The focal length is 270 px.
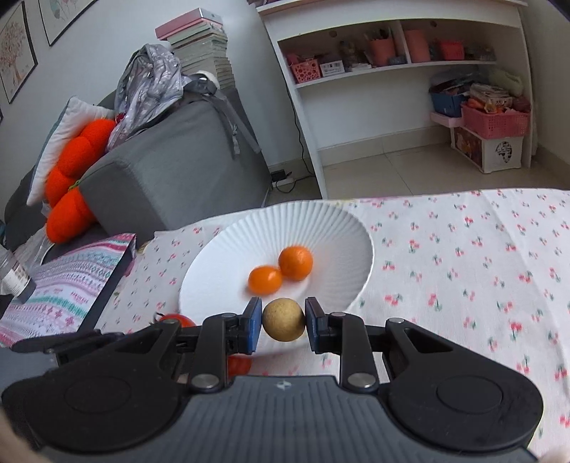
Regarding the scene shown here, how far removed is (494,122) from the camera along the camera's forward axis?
66.7 centimetres

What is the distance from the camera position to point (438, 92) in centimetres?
90.6

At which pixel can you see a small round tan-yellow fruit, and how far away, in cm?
(284, 320), 13.4 cm

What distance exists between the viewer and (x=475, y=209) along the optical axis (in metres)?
0.274

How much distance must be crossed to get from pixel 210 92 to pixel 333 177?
67.3 centimetres

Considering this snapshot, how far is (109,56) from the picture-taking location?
874 millimetres

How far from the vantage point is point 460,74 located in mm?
828

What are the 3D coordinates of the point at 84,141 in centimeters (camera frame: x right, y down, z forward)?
(-59.2, -30.2, 58.5)

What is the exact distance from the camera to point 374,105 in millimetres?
1075

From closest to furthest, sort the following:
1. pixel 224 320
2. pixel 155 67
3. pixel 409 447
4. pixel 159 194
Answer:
1. pixel 409 447
2. pixel 224 320
3. pixel 159 194
4. pixel 155 67

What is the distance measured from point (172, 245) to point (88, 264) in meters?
0.181

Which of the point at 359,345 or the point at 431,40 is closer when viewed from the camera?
the point at 359,345

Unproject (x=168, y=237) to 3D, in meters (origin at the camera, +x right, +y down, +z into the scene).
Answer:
(-0.210, -0.009, 0.455)

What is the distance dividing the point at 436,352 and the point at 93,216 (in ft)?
2.333

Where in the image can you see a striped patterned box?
(71, 271)

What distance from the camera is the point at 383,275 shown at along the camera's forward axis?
0.852 feet

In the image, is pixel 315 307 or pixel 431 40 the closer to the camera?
pixel 315 307

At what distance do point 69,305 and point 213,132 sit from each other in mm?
596

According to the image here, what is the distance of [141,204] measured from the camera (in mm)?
449
